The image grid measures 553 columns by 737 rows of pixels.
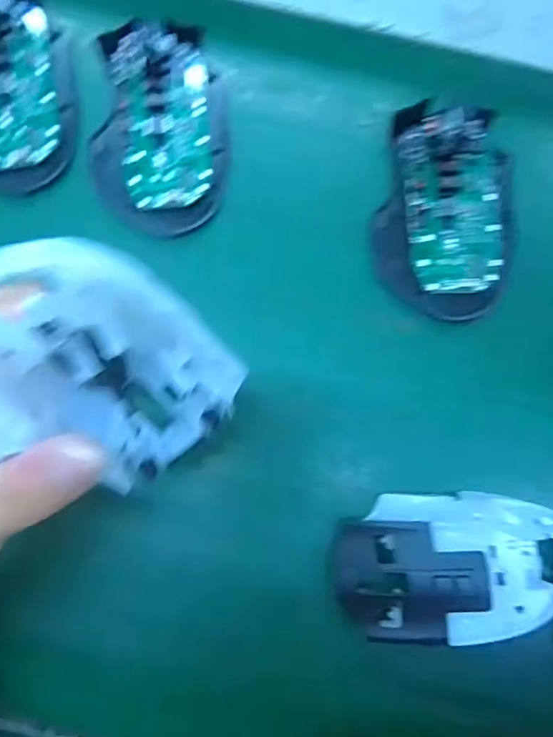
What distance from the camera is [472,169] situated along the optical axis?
0.995ft

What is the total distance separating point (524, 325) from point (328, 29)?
218 mm

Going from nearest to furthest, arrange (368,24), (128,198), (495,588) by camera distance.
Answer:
(495,588)
(128,198)
(368,24)

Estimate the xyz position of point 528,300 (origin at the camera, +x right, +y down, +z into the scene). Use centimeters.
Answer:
(16.3, -4.4, 36.6)

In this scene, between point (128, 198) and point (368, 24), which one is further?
point (368, 24)

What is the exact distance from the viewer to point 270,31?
1.036 feet

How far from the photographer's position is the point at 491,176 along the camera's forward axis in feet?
0.997

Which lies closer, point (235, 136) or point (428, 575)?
point (428, 575)

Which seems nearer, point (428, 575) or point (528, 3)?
point (428, 575)

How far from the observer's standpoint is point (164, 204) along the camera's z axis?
287 millimetres

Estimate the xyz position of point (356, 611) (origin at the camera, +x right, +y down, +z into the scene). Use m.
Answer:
(0.037, 0.114, 0.249)

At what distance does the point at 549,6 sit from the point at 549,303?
17.1 cm

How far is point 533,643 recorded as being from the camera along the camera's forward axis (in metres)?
0.272

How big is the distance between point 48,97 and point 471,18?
0.812 feet

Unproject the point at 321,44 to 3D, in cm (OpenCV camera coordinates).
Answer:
(2.5, -18.6, 32.1)

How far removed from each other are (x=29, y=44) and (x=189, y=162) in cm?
11.1

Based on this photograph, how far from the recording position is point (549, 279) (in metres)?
0.363

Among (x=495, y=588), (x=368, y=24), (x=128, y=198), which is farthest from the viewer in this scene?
(x=368, y=24)

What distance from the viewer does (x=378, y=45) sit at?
325mm

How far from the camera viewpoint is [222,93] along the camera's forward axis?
0.993 ft

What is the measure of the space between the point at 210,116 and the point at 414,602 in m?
0.267

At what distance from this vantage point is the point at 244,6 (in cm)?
31.5

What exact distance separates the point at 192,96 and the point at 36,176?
0.313 ft
